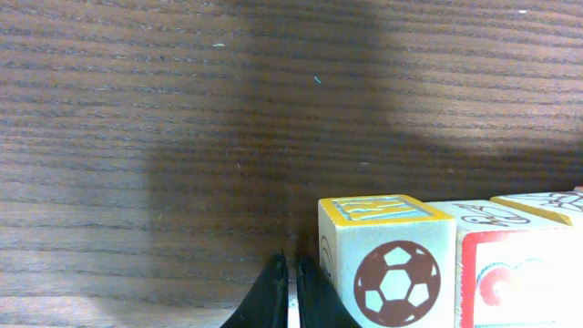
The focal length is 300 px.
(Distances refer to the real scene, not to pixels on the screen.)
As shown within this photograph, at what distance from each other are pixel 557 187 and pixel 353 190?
79 millimetres

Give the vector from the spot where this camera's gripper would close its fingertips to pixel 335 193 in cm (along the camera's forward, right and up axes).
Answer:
(0.3, 1.5, 2.4)

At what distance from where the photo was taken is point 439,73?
0.098m

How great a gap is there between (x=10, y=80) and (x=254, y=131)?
69mm

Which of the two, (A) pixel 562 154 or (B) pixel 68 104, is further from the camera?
(A) pixel 562 154

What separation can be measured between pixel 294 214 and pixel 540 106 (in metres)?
0.096

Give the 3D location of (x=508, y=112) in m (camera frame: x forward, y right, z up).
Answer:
(0.104, 0.076, 0.018)

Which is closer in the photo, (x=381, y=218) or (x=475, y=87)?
(x=381, y=218)

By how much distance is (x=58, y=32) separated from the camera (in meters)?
0.082

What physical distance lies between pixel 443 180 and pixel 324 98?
0.051 m

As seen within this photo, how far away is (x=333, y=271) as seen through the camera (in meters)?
0.076

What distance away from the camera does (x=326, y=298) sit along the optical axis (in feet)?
0.212

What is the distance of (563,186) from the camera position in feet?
0.361

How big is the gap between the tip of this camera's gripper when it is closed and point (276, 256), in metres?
0.010

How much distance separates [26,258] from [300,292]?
8.2 cm

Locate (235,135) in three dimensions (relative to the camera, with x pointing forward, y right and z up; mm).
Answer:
(92, -18, 9)

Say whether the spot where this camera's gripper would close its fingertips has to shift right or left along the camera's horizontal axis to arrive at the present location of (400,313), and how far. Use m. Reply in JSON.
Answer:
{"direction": "right", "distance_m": 0.027}

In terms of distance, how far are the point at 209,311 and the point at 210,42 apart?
0.085 metres

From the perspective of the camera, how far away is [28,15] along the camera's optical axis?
8.1cm

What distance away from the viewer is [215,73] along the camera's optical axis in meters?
0.089

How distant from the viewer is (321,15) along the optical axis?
0.091m

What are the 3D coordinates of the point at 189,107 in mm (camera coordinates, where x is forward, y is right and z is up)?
(89, -32, 17)

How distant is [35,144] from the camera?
0.277 ft
